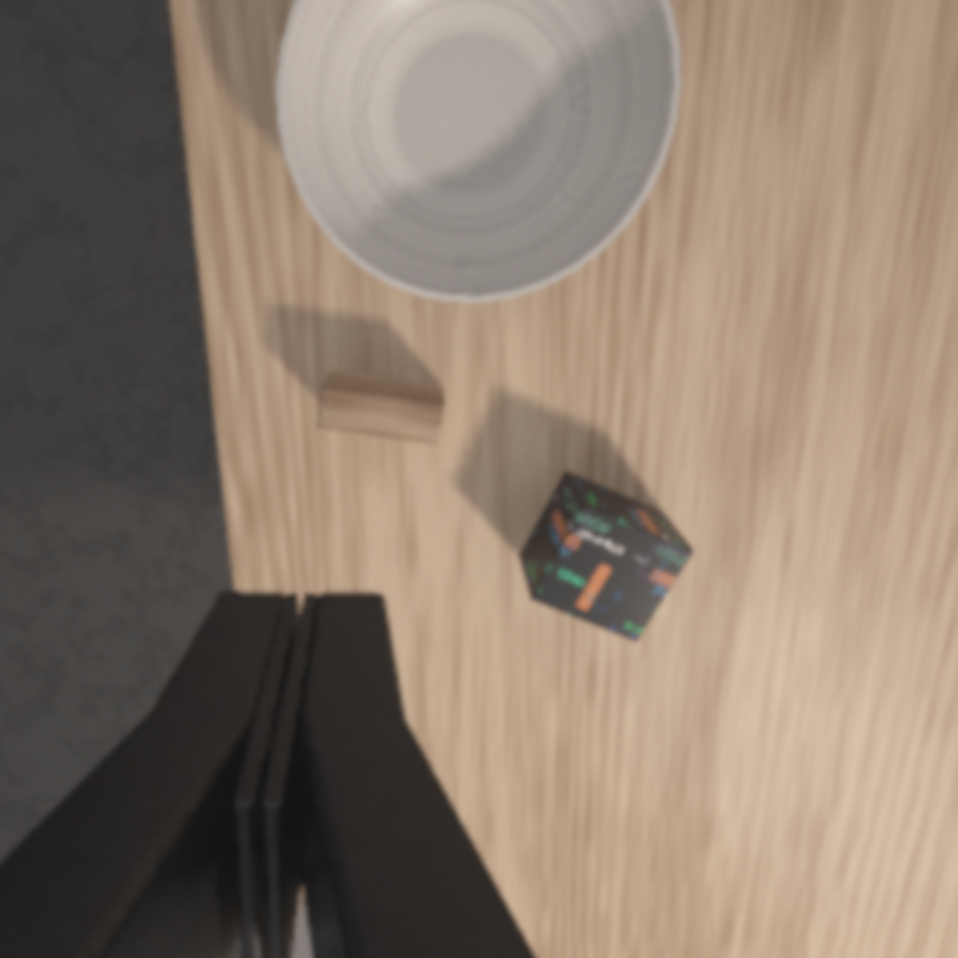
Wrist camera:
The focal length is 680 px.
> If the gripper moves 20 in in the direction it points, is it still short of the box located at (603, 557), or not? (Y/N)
N.
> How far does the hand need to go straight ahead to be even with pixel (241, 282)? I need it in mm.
Close to 321 mm.
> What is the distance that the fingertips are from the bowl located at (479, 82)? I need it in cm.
Around 33.9 cm to the bowl located at (479, 82).
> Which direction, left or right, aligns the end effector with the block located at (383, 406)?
right
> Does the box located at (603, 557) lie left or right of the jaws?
That's right.
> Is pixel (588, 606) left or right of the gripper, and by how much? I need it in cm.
13.0 cm to the right, roughly.
